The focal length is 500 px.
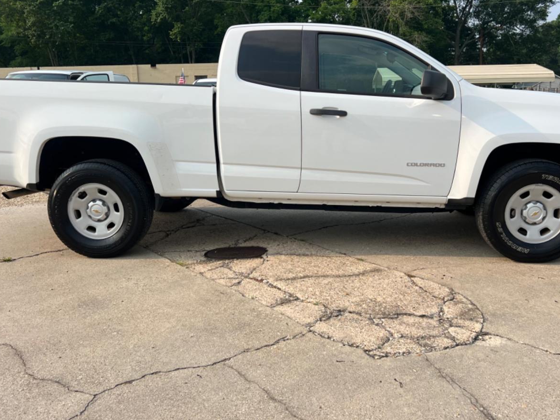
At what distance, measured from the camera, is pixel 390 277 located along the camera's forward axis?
4.17m

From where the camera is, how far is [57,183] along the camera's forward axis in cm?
458

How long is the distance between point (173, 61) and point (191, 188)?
51.4m

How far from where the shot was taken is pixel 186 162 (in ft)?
14.9

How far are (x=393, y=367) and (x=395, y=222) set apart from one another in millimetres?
3293

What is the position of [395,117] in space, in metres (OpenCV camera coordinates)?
(1.00, -0.81, 4.26)

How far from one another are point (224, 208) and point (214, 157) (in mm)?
2409

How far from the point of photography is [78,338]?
3276mm

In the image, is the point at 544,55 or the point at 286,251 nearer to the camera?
the point at 286,251

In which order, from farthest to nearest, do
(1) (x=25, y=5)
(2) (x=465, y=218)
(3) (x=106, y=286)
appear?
(1) (x=25, y=5) → (2) (x=465, y=218) → (3) (x=106, y=286)

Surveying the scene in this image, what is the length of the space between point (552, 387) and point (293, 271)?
2.21 metres

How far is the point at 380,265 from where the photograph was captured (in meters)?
4.46

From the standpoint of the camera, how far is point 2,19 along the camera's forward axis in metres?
46.3

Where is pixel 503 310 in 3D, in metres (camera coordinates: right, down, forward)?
(1.60, 0.72, 3.51)

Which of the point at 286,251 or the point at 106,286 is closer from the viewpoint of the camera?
the point at 106,286

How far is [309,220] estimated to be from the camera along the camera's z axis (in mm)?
6092

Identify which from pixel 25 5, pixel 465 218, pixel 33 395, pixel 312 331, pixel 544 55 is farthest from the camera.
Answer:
pixel 544 55

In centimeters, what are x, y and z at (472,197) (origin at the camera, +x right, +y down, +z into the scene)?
(171, -11, 436)

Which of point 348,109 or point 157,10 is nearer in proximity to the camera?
point 348,109

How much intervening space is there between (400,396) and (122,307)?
213 cm

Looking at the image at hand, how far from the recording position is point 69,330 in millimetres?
3383

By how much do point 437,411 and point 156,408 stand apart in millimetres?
1400

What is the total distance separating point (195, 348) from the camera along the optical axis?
3105 mm
